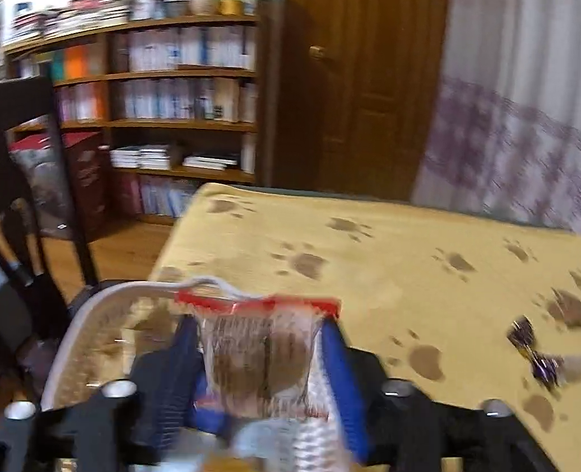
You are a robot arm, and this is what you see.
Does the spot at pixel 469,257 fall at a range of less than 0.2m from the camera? no
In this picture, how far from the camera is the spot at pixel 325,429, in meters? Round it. 0.18
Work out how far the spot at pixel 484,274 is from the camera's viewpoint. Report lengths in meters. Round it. 0.42
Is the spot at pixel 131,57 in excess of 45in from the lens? yes
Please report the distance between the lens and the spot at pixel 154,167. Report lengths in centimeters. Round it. 166
